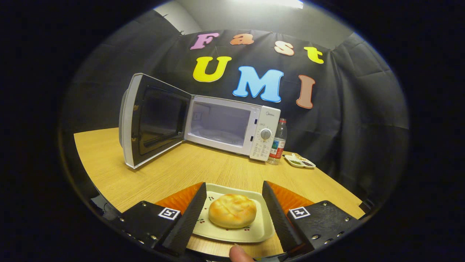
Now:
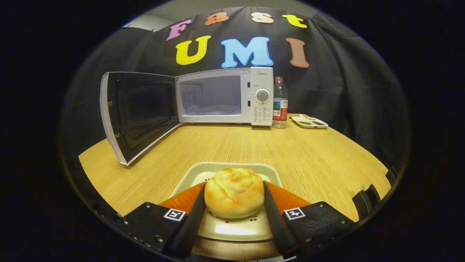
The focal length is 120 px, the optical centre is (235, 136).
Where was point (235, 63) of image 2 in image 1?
[246, 93]
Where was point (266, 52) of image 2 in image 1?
[277, 88]
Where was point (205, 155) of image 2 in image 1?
[208, 177]
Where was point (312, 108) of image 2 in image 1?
[304, 148]
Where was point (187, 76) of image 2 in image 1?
[203, 97]
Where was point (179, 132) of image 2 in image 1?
[182, 148]
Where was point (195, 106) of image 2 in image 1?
[200, 126]
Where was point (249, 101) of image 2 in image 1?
[252, 136]
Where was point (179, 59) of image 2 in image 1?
[196, 74]
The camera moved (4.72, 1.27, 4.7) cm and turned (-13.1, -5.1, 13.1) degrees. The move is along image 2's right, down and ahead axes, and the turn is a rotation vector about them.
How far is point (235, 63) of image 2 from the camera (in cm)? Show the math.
Same point in image 1: (246, 93)
Lens distortion: too large to triangulate
Depth ≈ 65.2 cm
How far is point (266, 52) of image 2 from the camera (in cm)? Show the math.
Same point in image 1: (277, 88)
Lens distortion: too large to triangulate
Depth ≈ 57.6 cm
